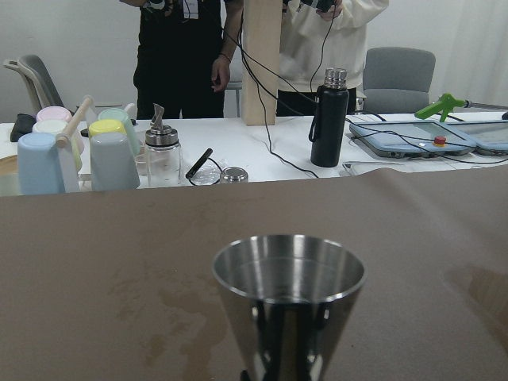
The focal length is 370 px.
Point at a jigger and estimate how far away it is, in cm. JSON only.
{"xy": [302, 315], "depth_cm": 17.1}
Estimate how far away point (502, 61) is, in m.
2.38
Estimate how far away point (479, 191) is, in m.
0.59
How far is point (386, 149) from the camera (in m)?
0.96
